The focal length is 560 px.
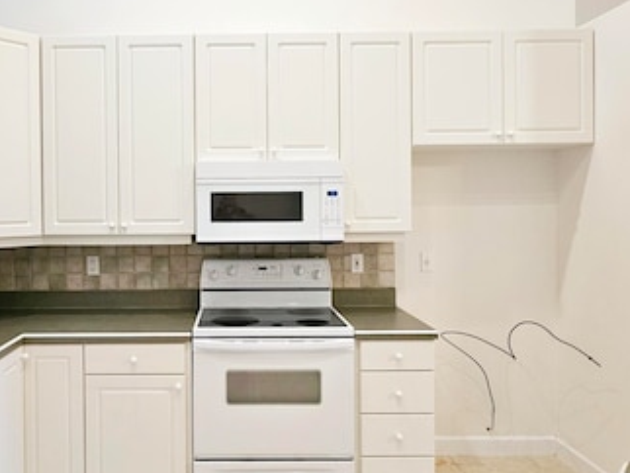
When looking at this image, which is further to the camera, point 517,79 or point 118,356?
point 517,79

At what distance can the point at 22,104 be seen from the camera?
2626 mm

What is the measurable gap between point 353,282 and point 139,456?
1.49m

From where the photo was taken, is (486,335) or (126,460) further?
(486,335)

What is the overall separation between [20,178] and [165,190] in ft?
2.39

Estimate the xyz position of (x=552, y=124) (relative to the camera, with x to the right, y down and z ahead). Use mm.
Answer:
(1213, -599, 3134)

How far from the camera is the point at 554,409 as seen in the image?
356 cm

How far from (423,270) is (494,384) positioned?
2.59ft

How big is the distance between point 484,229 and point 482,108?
0.76 metres

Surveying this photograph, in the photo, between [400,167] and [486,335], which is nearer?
[400,167]

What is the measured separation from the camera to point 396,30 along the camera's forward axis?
3193 mm

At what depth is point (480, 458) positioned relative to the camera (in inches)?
139

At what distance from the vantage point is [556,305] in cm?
354

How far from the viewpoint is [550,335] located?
11.6 ft

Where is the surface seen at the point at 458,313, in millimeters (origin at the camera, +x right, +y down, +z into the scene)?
(815, 444, 3501)

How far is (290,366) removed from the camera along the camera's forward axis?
8.74 feet

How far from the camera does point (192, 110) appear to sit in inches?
111

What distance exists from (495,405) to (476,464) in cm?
35

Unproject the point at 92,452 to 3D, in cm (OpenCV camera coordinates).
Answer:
(-106, 102, 258)

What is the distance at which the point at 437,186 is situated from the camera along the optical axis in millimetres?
3419

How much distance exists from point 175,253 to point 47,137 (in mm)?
947
